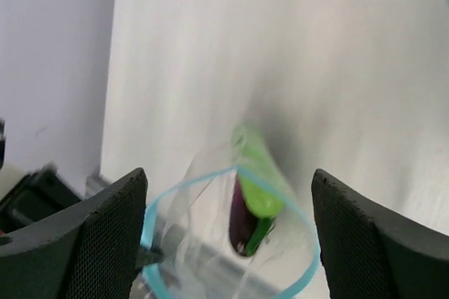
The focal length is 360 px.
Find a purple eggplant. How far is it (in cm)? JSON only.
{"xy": [241, 211], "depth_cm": 45.1}
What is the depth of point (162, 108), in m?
0.66
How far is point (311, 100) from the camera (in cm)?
44.8
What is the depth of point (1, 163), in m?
0.29
